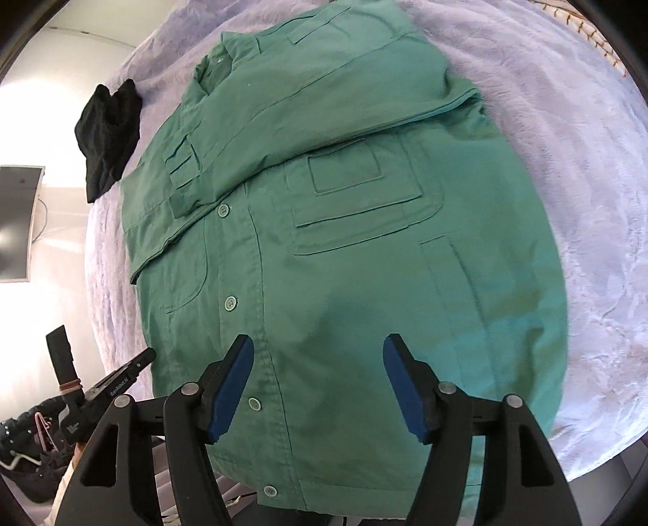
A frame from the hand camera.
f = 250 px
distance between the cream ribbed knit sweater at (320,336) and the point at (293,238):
Cream ribbed knit sweater not found
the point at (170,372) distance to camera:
0.294 m
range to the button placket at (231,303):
0.241 m
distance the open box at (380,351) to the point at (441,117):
Not visible
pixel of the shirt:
(344,242)
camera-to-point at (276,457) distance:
0.199 m
